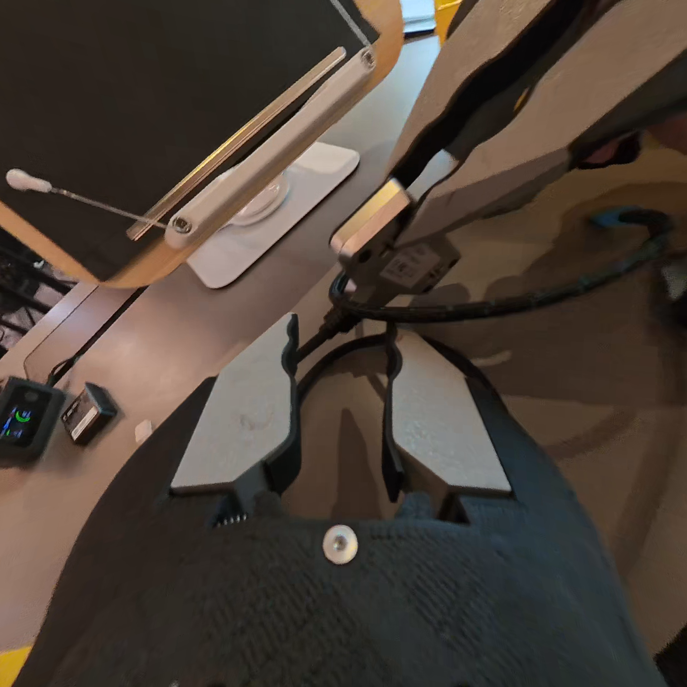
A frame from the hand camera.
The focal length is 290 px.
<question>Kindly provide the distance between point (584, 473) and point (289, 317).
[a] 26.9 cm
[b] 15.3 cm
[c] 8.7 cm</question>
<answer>b</answer>
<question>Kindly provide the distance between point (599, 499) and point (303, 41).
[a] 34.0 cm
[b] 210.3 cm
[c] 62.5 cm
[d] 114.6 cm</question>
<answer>a</answer>
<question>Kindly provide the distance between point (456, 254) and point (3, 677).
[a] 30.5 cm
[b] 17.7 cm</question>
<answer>a</answer>
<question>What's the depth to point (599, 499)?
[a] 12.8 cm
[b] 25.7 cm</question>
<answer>a</answer>
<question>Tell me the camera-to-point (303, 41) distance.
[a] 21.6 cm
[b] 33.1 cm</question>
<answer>a</answer>
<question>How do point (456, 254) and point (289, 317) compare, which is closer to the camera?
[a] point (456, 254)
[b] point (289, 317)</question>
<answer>b</answer>
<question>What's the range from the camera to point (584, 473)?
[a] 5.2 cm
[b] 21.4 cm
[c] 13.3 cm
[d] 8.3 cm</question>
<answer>c</answer>
